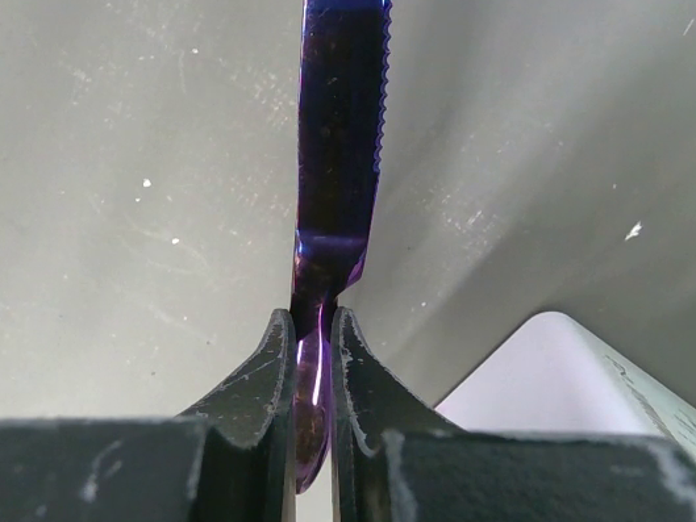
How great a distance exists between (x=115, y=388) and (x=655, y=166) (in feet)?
0.67

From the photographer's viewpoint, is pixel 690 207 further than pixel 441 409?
No

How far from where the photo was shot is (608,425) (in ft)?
0.42

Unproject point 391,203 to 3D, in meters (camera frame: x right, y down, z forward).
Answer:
(0.014, -0.018, 0.163)

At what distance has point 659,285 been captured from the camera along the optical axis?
17.0cm

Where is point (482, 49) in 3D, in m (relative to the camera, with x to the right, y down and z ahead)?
(0.037, -0.059, 0.143)

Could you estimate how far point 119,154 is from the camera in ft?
0.53

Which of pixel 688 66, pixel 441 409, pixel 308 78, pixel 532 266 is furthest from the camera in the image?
pixel 441 409

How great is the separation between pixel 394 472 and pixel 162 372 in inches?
7.19

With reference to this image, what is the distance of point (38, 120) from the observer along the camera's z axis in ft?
0.52

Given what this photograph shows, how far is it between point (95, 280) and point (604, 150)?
0.567ft

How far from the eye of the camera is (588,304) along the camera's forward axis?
174mm

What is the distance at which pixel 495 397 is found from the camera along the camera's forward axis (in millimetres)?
168

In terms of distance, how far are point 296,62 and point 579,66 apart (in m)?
0.08

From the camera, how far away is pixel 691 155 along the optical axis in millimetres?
152

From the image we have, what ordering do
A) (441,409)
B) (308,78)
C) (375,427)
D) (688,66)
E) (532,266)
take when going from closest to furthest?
(375,427), (308,78), (688,66), (532,266), (441,409)

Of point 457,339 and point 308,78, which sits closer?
point 308,78

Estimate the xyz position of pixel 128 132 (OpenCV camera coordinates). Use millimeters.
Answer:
(-69, -40, 157)

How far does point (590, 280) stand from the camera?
0.560ft

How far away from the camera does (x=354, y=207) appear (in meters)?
0.12

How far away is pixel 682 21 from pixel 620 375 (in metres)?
0.10

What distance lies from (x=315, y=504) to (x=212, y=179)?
0.10 metres

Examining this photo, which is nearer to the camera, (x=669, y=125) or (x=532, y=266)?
(x=669, y=125)
